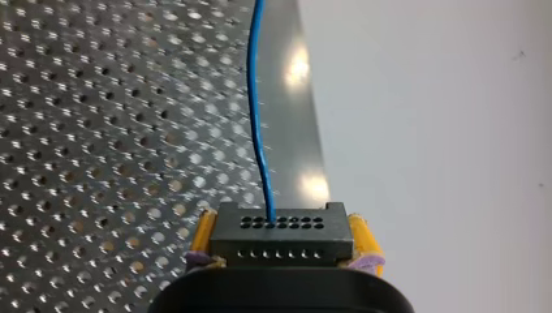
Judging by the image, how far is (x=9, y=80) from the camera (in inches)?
11.90

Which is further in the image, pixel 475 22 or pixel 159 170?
pixel 475 22

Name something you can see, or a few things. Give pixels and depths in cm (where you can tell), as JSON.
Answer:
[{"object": "blue cable", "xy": [254, 103]}, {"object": "perforated worktop", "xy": [98, 131], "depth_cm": 31.5}, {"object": "black connector", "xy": [280, 238]}]

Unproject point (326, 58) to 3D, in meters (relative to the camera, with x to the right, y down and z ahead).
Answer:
(0.044, -0.099, 0.355)

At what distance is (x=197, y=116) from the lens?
1.083 ft

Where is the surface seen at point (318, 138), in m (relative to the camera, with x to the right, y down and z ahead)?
(0.037, -0.026, 0.352)

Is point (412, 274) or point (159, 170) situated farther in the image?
point (412, 274)

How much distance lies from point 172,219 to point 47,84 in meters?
0.14

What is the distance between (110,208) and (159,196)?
0.04 meters

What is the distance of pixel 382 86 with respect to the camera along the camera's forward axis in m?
0.36

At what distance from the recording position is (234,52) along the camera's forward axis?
338 mm

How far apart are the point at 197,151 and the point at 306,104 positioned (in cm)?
10.5

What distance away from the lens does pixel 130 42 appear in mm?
321

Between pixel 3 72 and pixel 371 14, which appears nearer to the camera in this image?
pixel 3 72

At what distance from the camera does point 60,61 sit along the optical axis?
31.2 centimetres

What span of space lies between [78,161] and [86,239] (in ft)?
0.20

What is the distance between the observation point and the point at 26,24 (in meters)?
0.30

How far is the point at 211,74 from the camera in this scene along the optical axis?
0.33 metres
